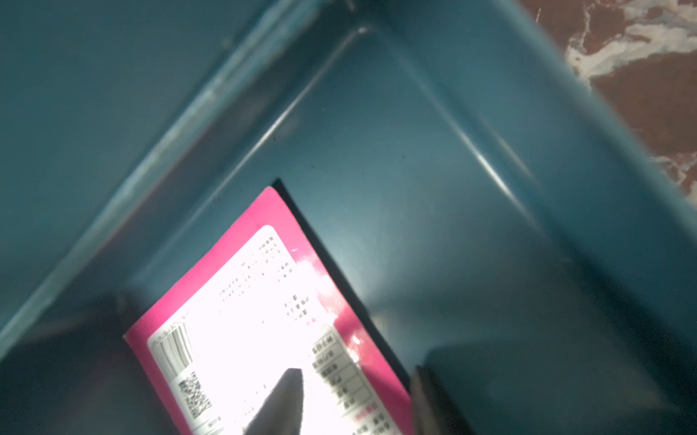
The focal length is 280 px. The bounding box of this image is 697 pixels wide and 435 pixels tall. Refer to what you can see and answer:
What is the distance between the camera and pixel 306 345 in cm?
10.6

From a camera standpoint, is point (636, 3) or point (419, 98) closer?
point (419, 98)

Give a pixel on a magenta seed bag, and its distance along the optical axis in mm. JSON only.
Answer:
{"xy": [260, 321], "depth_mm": 111}

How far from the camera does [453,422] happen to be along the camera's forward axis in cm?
6.9

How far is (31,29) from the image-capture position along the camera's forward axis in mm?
47

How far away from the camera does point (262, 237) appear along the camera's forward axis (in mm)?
111

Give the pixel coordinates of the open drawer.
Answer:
(461,181)

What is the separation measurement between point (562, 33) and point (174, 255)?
216mm

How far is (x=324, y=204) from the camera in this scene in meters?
0.105

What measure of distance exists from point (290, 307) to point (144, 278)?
7.1cm

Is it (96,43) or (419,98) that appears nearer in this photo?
(96,43)

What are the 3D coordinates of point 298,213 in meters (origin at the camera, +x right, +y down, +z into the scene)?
(-0.019, -0.001, 0.110)

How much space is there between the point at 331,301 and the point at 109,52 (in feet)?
0.276

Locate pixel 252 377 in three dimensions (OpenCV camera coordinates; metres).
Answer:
(-0.038, 0.059, 0.113)

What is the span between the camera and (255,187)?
11.1 centimetres

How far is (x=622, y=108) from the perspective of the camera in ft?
0.443

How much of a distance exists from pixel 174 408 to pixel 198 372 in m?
0.024

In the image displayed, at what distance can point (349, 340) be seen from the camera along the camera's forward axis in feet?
0.342

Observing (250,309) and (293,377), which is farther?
(250,309)
